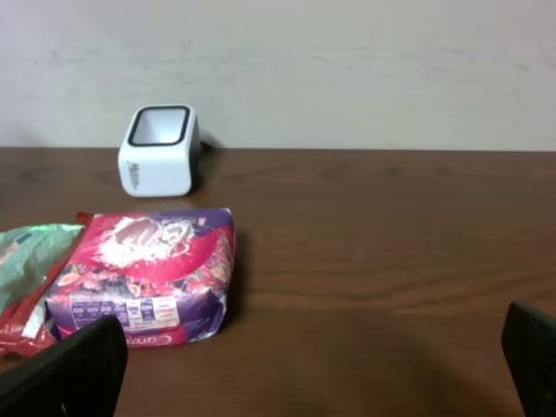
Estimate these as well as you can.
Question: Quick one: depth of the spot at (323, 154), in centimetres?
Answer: I'd estimate 59cm.

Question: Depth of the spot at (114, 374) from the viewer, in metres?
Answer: Close to 0.09m.

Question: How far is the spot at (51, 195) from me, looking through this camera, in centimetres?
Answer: 52cm.

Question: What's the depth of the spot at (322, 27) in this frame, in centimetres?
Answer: About 51cm from the camera.

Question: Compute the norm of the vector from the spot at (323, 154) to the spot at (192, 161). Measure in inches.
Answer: Approximately 8in.

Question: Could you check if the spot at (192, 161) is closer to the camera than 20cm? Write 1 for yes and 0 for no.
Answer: 0

